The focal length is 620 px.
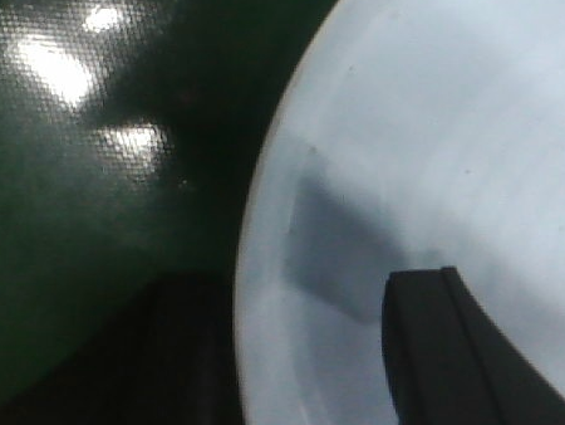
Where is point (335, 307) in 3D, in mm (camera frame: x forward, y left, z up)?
(128, -11, -19)

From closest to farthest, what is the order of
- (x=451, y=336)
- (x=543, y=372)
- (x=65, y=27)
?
(x=451, y=336) < (x=65, y=27) < (x=543, y=372)

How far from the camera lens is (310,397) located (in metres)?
0.131

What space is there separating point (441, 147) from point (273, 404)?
0.205 ft

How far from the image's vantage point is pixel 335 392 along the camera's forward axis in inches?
5.17

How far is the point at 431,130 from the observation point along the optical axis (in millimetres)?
126

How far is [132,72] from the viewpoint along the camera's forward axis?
0.390ft

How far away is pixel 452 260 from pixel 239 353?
0.049m

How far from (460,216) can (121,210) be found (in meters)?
0.070

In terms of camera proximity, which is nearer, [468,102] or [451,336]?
[451,336]

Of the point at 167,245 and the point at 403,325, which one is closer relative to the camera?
the point at 403,325

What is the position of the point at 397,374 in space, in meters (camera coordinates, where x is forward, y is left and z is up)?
(0.095, -0.017, -0.024)

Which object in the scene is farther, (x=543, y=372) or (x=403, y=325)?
(x=543, y=372)

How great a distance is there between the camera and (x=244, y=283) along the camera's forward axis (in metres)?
0.121

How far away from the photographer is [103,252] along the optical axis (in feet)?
0.409

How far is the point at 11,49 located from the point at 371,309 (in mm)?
86

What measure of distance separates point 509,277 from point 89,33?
100 millimetres

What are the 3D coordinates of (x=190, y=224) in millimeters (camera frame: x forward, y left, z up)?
(126, 18, -2)

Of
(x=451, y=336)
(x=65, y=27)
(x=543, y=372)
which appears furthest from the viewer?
(x=543, y=372)

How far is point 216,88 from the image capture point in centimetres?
12.2

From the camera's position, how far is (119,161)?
12.3 cm

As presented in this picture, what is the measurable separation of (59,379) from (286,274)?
0.171ft

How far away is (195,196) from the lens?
12.5cm
